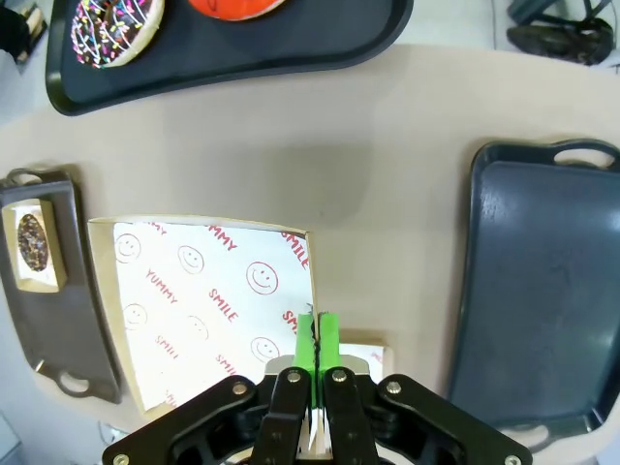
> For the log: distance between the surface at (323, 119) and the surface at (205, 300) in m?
0.241
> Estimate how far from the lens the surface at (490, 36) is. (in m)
1.003
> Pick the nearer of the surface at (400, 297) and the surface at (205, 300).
surface at (205, 300)
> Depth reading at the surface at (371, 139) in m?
0.342
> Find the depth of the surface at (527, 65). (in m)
0.289
